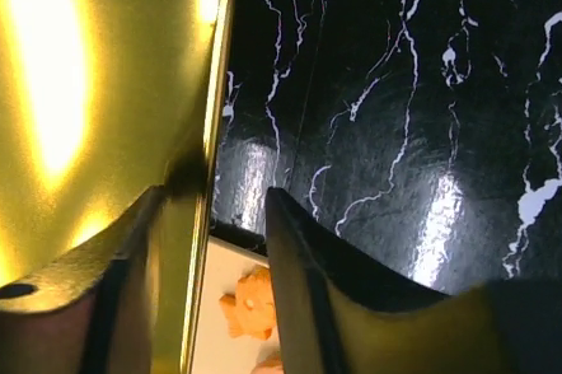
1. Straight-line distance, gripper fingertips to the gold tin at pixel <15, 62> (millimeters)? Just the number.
74
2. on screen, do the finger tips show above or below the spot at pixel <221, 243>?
above
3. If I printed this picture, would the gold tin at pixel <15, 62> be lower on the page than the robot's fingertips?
no
